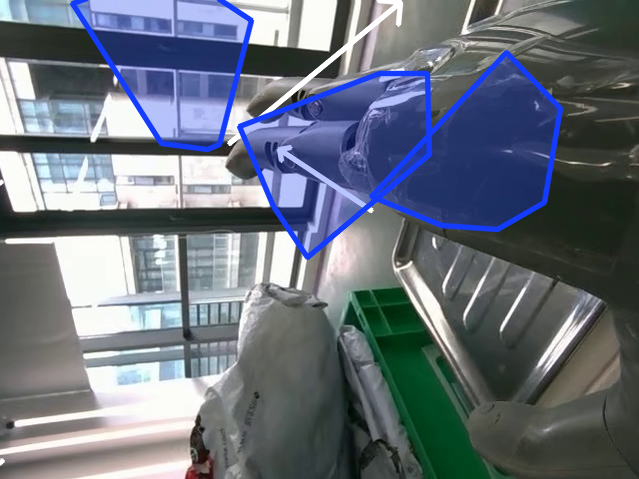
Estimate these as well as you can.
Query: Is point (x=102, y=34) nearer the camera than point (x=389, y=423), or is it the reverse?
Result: point (x=389, y=423)
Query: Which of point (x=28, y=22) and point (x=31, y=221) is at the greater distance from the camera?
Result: point (x=31, y=221)
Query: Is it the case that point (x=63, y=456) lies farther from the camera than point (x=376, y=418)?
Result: yes
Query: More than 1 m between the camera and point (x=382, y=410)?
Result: no
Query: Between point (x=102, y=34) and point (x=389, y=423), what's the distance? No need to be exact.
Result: 2.2 m
